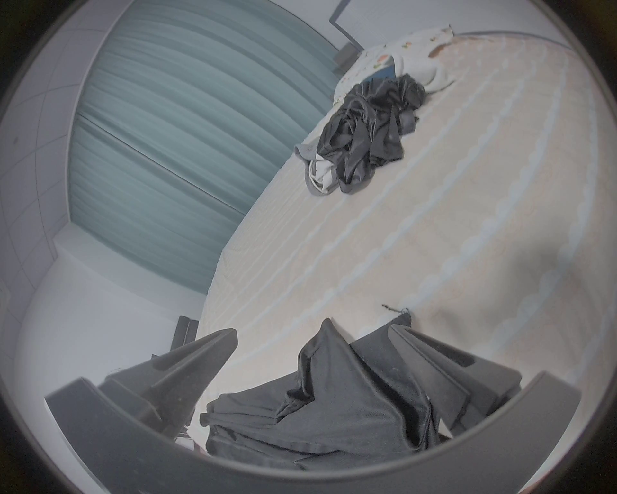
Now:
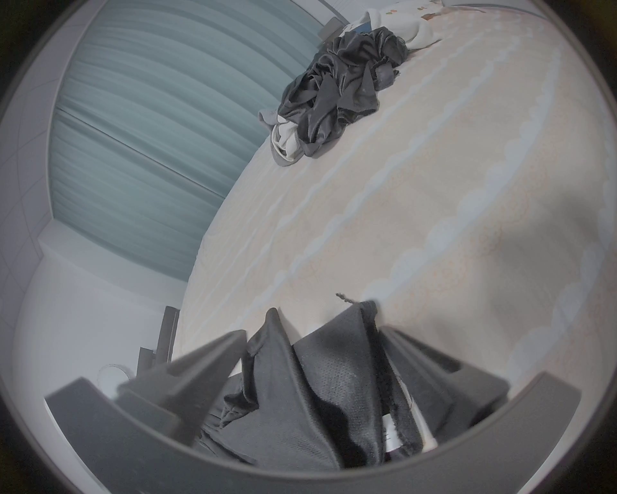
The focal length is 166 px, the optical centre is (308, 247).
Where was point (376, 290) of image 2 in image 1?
[408, 302]
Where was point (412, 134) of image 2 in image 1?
[431, 187]
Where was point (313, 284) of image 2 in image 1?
[361, 299]
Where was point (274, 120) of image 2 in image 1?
[311, 157]
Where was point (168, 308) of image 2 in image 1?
[182, 317]
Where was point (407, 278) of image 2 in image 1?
[429, 293]
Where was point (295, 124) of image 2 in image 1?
[332, 164]
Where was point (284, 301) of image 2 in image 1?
[336, 312]
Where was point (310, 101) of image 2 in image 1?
[346, 145]
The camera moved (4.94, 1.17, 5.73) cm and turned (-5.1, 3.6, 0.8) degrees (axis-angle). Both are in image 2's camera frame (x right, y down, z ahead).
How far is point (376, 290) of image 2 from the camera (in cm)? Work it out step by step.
Same point in image 1: (408, 302)
Lens distortion: too large to triangulate
Depth ≈ 10.3 cm
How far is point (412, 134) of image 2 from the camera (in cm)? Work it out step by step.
Same point in image 1: (431, 187)
Lens distortion: too large to triangulate
Depth ≈ 12.4 cm
